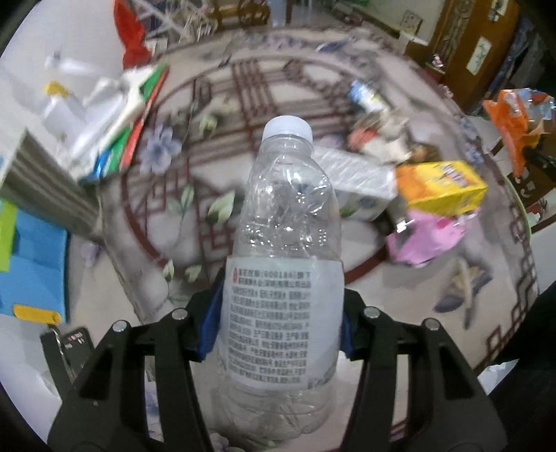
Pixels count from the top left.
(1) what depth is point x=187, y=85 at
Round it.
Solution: Around 32 centimetres.
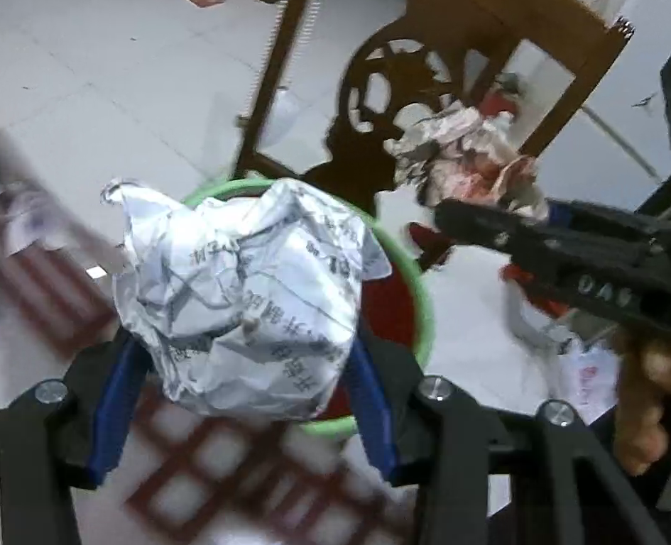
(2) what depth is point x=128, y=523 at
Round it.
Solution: Around 17 centimetres.
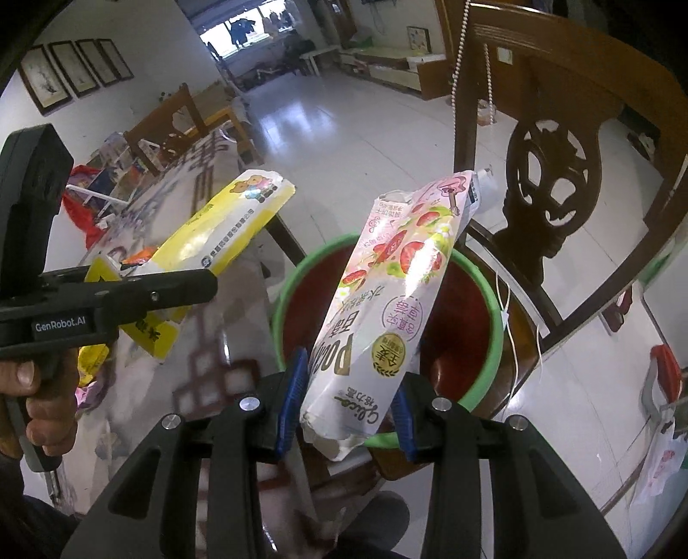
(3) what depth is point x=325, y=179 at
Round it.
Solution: Around 154 centimetres.
